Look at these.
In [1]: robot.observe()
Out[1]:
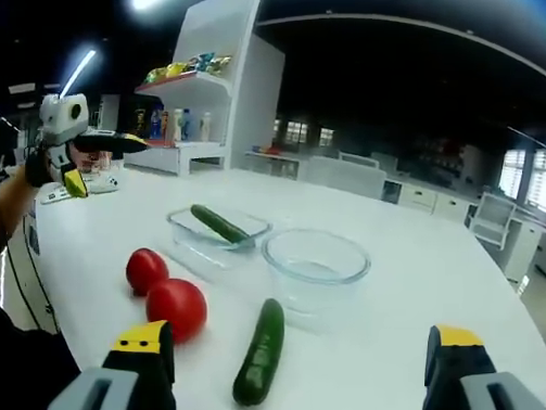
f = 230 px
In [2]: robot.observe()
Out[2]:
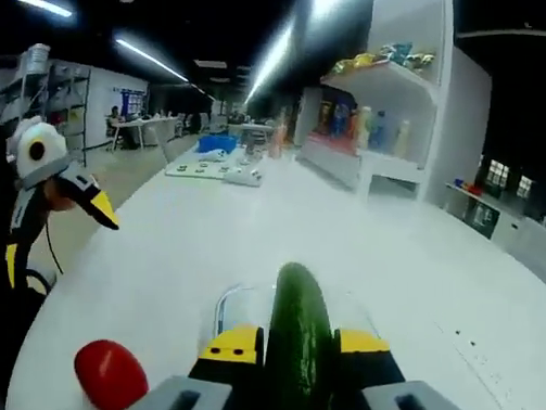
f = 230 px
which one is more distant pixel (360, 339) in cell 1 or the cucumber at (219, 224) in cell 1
the cucumber at (219, 224) in cell 1
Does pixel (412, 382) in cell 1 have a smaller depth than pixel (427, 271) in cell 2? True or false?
true
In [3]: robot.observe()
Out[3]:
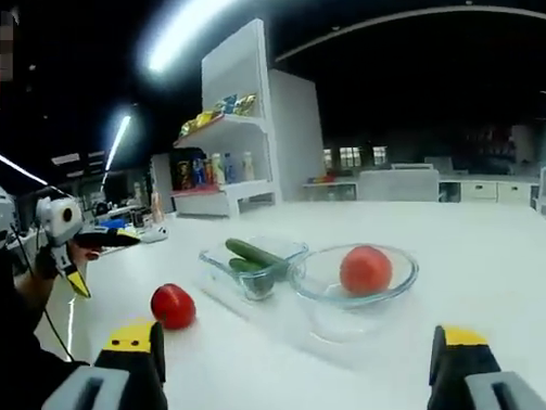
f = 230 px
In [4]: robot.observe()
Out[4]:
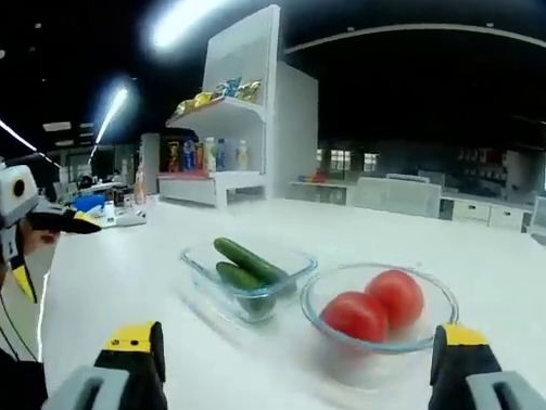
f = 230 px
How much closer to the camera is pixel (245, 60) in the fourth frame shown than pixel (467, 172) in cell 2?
1.001 m
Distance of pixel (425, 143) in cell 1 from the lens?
2.986 m
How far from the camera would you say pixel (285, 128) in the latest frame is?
3.146 m
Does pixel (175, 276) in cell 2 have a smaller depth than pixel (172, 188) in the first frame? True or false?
true
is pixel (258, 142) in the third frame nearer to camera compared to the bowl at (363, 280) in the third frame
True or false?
false
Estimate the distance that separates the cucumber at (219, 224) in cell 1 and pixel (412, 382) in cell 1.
0.423 m
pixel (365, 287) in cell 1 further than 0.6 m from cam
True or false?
false
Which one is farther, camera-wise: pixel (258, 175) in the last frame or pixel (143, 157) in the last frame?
pixel (143, 157) in the last frame
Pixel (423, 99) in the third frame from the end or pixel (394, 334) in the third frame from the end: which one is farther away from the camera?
pixel (423, 99) in the third frame from the end
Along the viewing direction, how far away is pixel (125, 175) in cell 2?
3.271 m
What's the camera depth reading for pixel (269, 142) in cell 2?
1.292 m
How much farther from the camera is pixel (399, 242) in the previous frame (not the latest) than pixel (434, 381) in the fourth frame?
0.430 m
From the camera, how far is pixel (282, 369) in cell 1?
0.199 m
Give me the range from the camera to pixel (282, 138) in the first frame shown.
4.020 m
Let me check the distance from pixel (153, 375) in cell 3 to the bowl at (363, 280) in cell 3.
0.266 m
